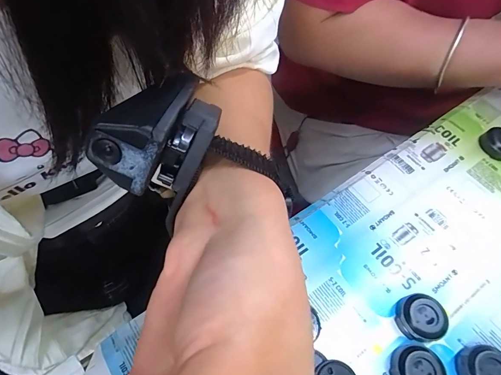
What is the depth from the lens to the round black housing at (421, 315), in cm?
22.9
